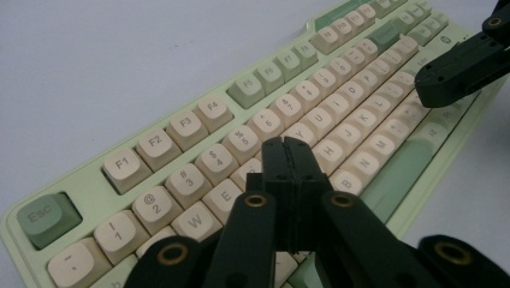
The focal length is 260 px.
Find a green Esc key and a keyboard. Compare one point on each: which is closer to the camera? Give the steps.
Green Esc key: at (48, 217), depth ≈ 11.2 cm
Keyboard: at (326, 93), depth ≈ 17.6 cm
Depths: 11.2 < 17.6
Closer to the camera: green Esc key
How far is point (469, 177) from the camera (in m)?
0.182
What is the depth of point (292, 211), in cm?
7.8
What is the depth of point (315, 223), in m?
0.075
